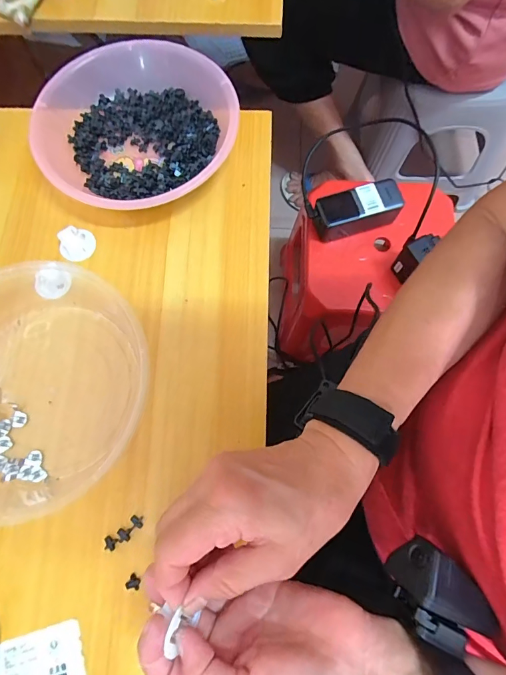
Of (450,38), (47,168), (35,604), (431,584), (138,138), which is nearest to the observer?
(431,584)

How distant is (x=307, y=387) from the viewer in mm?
403

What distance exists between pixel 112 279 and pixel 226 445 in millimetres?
185

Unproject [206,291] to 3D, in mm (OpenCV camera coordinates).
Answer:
(-42, -41, 339)

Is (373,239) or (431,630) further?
(373,239)

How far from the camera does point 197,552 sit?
0.189 m

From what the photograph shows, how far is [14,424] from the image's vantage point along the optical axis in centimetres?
30.7

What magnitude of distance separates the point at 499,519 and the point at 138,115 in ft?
1.503

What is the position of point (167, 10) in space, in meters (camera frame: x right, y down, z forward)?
(-0.101, -0.384, 0.439)

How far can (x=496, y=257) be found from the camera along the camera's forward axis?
250mm

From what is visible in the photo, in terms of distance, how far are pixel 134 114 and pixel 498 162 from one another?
81.0cm

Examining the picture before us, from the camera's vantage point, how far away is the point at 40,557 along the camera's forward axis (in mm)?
283

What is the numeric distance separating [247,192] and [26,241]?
0.723 feet

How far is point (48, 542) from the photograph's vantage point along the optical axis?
0.285 meters

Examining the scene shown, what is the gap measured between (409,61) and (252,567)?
2.521 feet

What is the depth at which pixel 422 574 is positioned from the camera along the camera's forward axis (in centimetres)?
20.9

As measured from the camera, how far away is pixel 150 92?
39.9 cm

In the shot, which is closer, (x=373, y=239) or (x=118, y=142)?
(x=118, y=142)

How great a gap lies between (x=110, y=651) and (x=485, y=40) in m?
0.846

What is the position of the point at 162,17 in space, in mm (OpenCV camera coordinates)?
(-108, -379, 442)

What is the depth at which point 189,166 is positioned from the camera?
0.354 metres

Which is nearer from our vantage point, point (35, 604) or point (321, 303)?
point (35, 604)

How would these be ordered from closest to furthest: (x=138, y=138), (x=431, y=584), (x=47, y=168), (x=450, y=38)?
(x=431, y=584) → (x=47, y=168) → (x=138, y=138) → (x=450, y=38)
